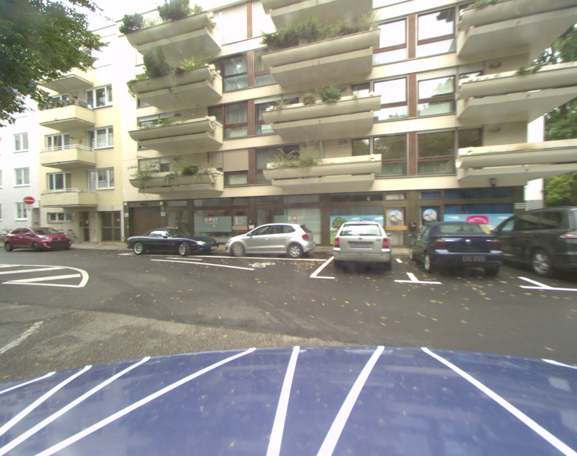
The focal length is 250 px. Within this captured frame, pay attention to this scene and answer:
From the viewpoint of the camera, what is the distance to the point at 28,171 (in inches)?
828

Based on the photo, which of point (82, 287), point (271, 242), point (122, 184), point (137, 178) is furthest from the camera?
point (122, 184)

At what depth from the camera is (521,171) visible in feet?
29.4

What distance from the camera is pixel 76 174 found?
1855 centimetres

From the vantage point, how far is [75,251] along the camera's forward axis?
15673mm

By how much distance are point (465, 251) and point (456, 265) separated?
1.38ft

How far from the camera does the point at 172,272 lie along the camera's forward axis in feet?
27.0

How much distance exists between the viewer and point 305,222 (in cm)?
1342

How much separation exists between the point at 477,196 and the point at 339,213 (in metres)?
6.17

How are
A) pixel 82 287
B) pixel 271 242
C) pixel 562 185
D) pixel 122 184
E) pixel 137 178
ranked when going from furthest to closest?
1. pixel 562 185
2. pixel 122 184
3. pixel 137 178
4. pixel 271 242
5. pixel 82 287

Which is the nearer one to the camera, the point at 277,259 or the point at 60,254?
the point at 277,259

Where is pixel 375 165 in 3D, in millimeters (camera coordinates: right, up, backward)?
(3682, 2611, -10289)

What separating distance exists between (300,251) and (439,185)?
7.15 metres

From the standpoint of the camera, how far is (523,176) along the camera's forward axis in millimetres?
9004

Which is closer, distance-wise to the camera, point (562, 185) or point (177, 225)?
point (177, 225)

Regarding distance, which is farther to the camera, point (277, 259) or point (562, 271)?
point (277, 259)

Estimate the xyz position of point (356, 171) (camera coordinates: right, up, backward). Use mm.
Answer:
(2959, 2438, -10630)

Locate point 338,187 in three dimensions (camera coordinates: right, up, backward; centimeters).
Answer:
(249, 201, -1209)

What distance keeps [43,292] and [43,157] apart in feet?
55.3

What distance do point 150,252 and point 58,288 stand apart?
506 cm

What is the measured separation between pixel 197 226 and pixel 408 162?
490 inches

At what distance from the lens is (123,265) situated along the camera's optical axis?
32.7ft

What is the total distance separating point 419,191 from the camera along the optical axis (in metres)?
11.4
